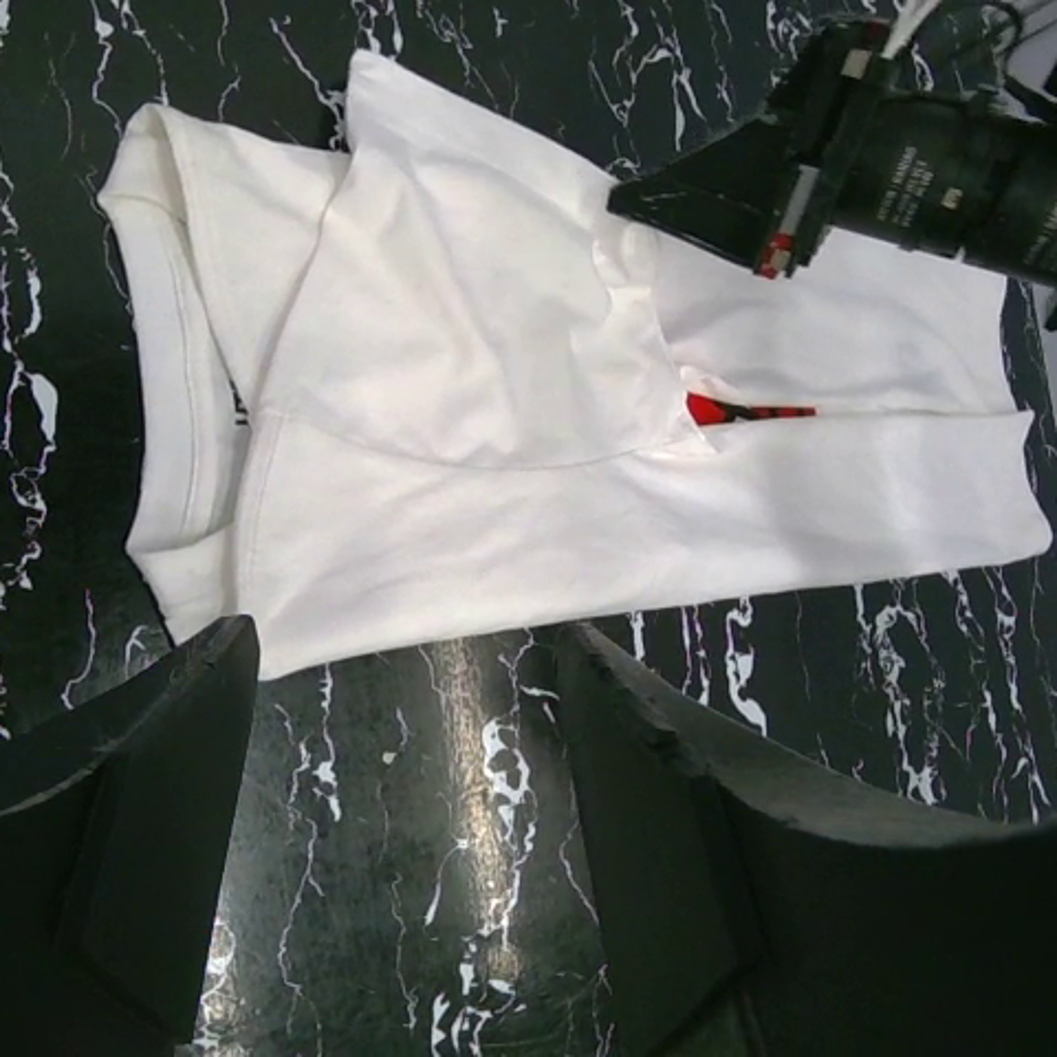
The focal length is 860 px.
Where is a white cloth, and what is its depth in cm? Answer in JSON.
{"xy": [465, 353], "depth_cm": 42.0}
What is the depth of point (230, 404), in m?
0.369
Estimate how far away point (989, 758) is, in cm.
60.5
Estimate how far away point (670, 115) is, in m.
0.518
